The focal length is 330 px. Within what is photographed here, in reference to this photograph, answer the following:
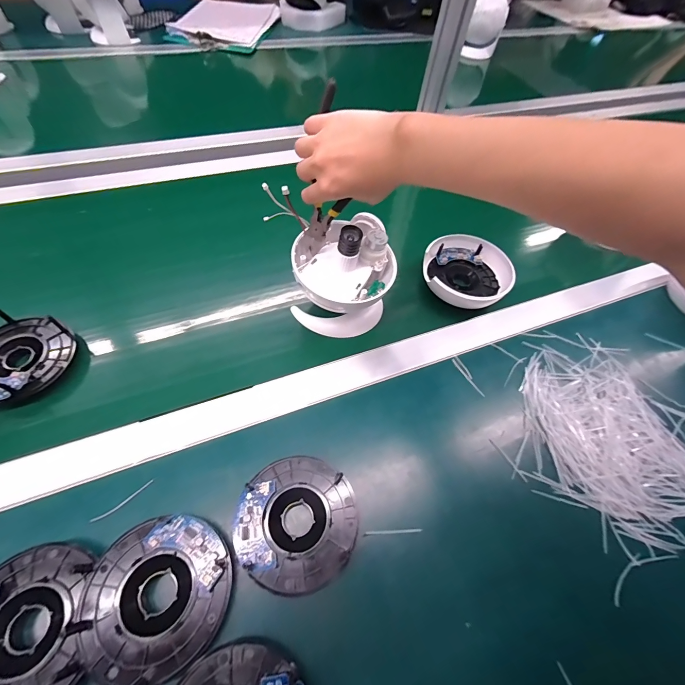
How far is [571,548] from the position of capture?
0.301m

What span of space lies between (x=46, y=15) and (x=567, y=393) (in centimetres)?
134.4

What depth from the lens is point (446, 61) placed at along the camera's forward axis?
1.924 feet

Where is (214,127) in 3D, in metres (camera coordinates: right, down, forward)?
(-0.391, -0.655, 0.994)

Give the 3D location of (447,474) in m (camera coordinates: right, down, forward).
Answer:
(0.104, 0.130, 0.322)

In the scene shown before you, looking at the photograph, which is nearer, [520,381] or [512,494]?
[512,494]

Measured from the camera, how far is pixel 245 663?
231 millimetres

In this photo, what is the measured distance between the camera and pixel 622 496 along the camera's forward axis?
32.4 cm

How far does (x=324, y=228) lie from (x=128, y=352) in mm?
277

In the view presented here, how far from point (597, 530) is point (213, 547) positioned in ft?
1.144

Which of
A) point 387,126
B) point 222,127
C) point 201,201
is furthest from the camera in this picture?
point 222,127

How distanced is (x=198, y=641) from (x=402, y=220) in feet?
2.816

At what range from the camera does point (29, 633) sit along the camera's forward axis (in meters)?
0.248

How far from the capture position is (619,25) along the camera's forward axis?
1142 mm

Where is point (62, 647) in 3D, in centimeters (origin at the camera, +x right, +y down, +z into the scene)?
(-19.6, 21.3, 22.8)

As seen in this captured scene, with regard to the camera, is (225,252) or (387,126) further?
(225,252)

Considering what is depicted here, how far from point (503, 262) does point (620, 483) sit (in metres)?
0.287

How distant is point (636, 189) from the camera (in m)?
0.167

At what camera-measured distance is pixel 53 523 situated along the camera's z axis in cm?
27.6

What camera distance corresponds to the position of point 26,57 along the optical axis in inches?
30.95

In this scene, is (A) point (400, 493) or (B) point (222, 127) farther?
(B) point (222, 127)

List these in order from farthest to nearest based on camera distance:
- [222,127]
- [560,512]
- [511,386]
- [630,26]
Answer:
[630,26] → [222,127] → [511,386] → [560,512]

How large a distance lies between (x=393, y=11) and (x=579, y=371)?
1.163m
